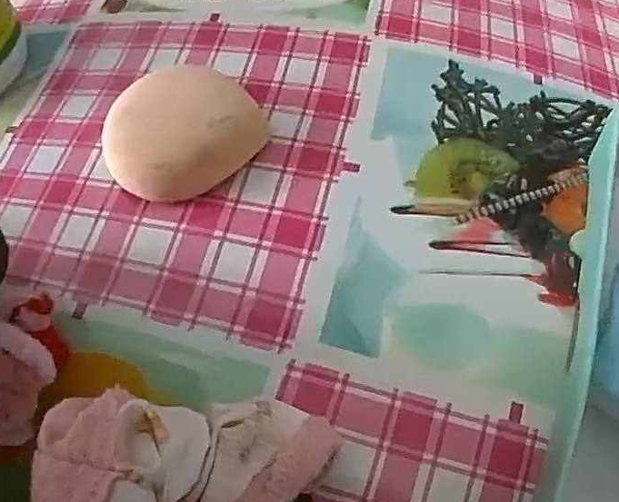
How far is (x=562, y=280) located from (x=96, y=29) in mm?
198

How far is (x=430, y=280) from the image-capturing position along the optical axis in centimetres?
15.1

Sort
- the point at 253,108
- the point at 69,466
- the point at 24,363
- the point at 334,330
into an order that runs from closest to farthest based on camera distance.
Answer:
the point at 69,466 < the point at 24,363 < the point at 334,330 < the point at 253,108

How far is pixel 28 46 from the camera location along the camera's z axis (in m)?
0.215

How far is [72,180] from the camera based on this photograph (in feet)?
0.569

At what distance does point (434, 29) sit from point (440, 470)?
0.154 metres

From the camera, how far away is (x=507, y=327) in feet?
0.475

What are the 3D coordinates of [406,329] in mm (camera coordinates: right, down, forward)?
(26, 20, 145)

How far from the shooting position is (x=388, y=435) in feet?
0.432

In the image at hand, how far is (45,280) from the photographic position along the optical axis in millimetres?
155

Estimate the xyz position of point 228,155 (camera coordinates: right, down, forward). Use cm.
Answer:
(-2.3, -2.8, 16.3)

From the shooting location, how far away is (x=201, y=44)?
20.1 centimetres

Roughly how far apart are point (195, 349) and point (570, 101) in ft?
0.511

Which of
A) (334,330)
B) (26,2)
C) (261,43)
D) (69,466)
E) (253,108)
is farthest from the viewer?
(26,2)

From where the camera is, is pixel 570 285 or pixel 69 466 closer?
pixel 69 466

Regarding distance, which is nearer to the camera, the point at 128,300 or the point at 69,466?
the point at 69,466

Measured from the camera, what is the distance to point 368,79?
188mm

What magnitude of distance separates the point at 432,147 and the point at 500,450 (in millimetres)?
92

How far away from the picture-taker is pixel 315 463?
114 mm

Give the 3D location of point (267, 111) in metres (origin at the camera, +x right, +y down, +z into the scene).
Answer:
(-0.012, -0.047, 0.183)

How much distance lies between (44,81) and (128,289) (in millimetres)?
110

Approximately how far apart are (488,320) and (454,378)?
0.019 m

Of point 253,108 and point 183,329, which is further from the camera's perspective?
point 253,108
